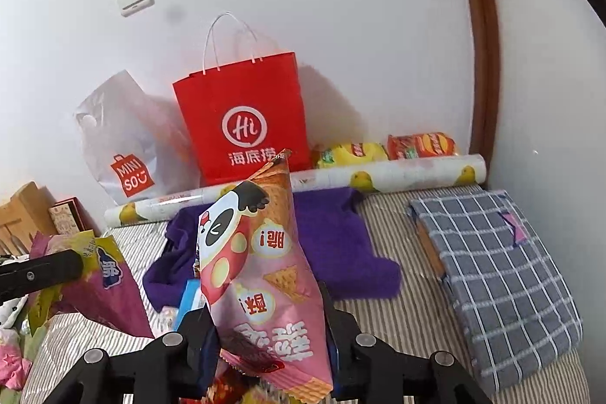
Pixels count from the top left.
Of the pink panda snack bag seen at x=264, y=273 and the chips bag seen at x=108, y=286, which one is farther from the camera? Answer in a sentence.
I'd go with the chips bag.
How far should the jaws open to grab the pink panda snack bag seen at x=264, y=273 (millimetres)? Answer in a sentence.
I'd say 39 millimetres.
